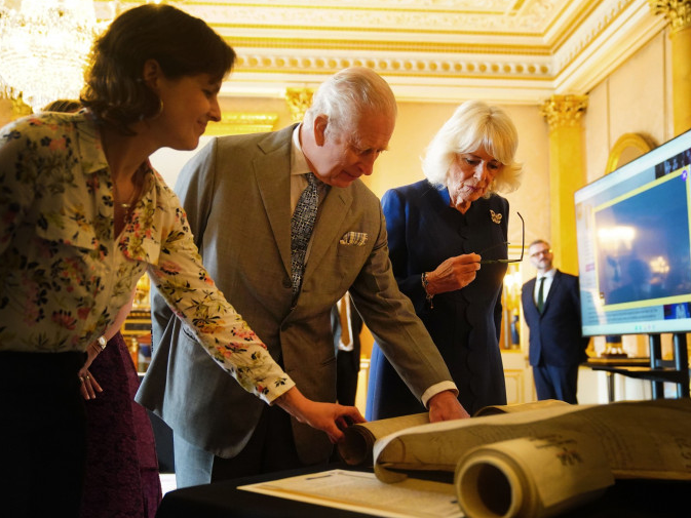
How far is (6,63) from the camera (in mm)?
5118

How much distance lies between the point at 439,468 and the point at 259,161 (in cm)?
96

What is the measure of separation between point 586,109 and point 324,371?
755cm

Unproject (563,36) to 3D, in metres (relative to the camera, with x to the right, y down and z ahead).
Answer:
(2.35, -2.41, 8.03)

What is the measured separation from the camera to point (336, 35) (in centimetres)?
822

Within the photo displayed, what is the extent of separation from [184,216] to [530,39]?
309 inches

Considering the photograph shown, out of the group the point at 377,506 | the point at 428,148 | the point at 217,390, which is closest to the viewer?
the point at 377,506

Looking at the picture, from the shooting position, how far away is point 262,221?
5.26 feet

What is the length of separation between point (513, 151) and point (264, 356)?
1172 millimetres

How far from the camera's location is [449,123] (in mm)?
2166

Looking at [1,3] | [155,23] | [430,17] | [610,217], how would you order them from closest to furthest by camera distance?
[155,23] < [610,217] < [1,3] < [430,17]

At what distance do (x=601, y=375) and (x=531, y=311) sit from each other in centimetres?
99

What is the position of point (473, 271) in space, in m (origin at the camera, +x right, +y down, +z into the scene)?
(0.33, 0.03, 1.94)

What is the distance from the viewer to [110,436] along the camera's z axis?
60.4 inches

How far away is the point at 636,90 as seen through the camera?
7113mm

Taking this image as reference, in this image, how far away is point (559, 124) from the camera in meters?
8.39

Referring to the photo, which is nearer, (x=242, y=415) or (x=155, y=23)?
(x=155, y=23)

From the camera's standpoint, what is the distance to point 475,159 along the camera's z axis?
209 centimetres

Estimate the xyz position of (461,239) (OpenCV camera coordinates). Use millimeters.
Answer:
(331, -56, 2117)

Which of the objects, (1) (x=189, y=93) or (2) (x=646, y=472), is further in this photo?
(1) (x=189, y=93)

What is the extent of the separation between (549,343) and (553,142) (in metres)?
3.21

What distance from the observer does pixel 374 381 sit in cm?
203

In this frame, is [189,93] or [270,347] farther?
[270,347]
